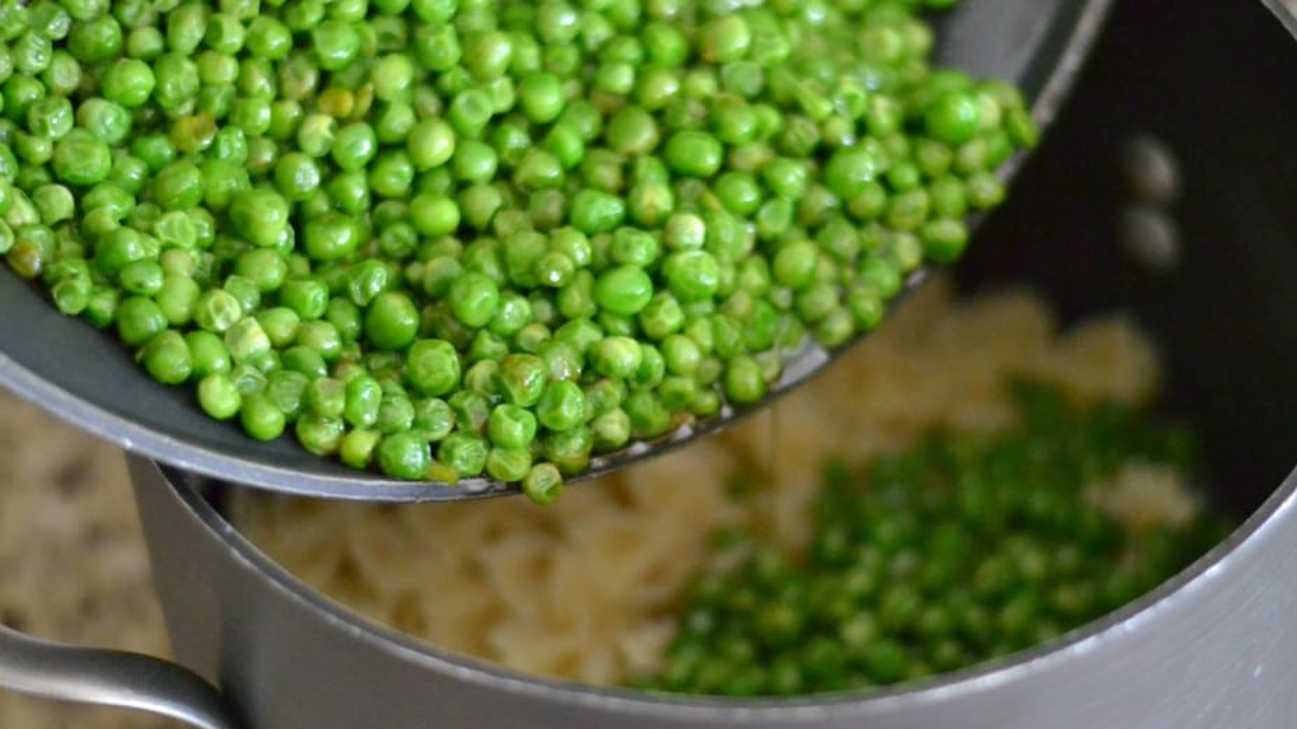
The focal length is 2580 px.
The cooked pasta in pot near (682, 500) and the pot rim near (938, 683) sit about 20.1 centimeters from each other.
Of the cooked pasta in pot near (682, 500) and the pot rim near (938, 683), the one farther from the camera is the cooked pasta in pot.
The depth of the pile of green peas near (938, 560) is 59.1 centimeters.
Of the spot at pixel (63, 312) and the spot at pixel (956, 393), the camera is farther from the spot at pixel (956, 393).
